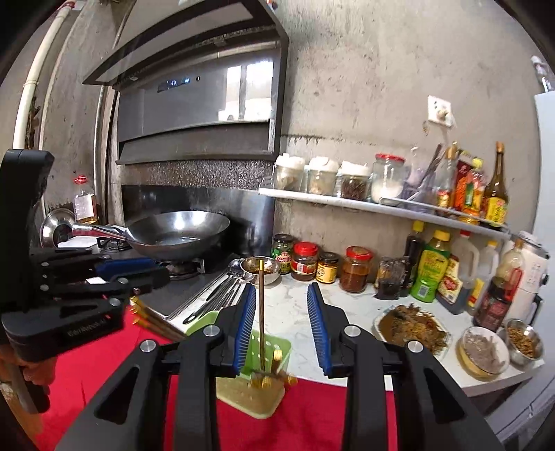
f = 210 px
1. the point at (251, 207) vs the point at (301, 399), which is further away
the point at (251, 207)
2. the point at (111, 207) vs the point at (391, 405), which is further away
the point at (111, 207)
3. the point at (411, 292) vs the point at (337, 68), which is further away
the point at (411, 292)
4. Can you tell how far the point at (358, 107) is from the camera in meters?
0.538 m
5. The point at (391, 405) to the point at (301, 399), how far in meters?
0.170 m
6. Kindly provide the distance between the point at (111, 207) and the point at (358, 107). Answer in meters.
1.446 m
